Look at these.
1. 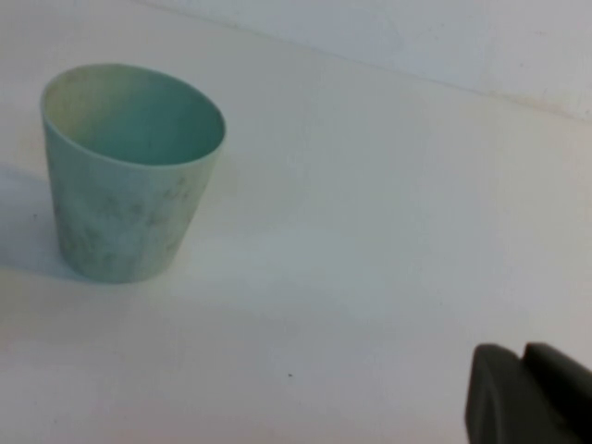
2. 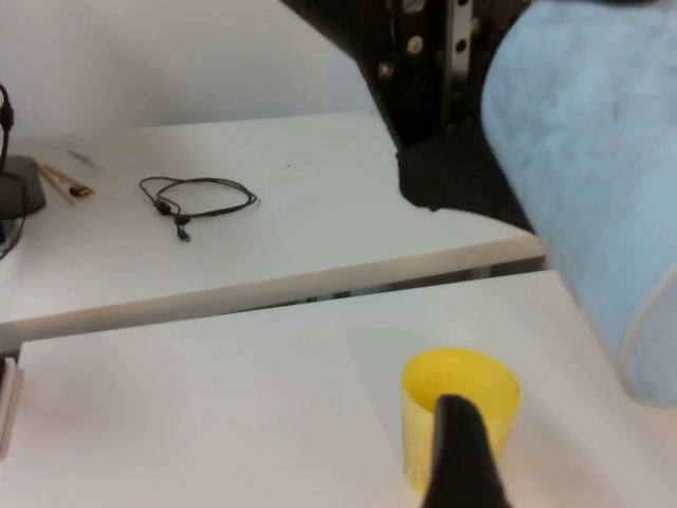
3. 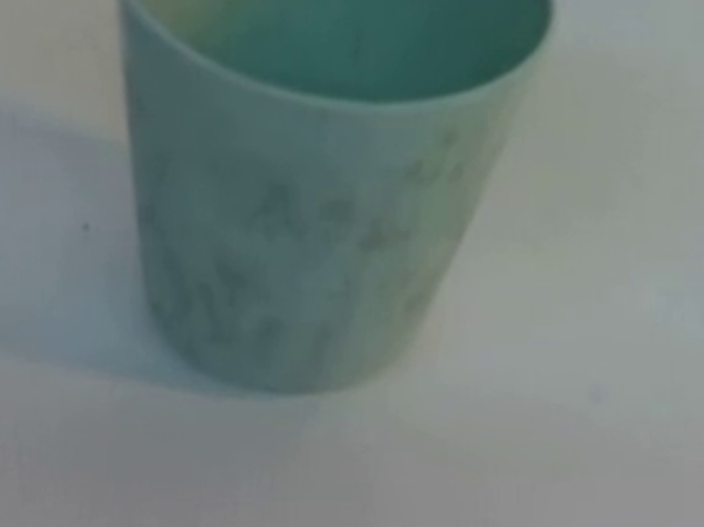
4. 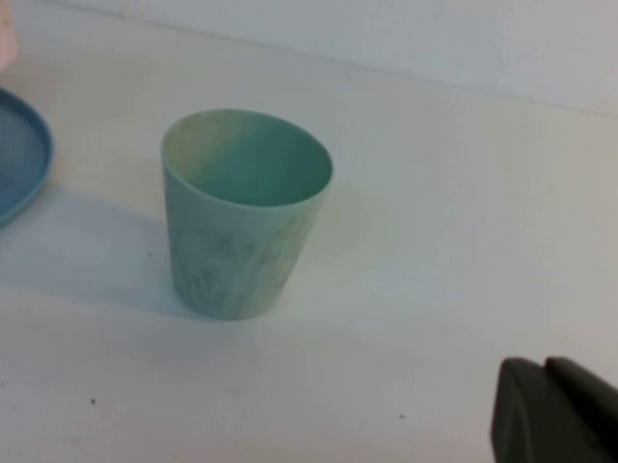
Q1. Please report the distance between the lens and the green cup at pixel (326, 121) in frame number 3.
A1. It's about 24.1 cm away.

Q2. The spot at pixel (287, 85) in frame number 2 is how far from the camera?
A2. That's 139.2 cm.

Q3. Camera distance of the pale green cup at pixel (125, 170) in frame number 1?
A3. Its depth is about 22.3 cm.

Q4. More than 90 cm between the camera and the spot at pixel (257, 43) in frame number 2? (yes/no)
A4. Yes

